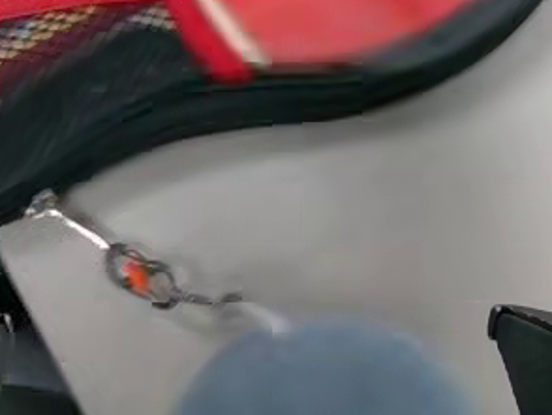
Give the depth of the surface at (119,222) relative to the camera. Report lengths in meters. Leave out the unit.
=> 0.236
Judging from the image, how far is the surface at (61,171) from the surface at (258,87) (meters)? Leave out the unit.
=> 0.068
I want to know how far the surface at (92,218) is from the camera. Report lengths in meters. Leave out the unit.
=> 0.237
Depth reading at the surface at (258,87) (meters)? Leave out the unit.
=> 0.241
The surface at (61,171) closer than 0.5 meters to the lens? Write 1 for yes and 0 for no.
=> 1
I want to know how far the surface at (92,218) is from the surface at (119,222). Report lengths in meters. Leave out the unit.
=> 0.009
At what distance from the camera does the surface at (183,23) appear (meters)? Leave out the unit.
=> 0.248
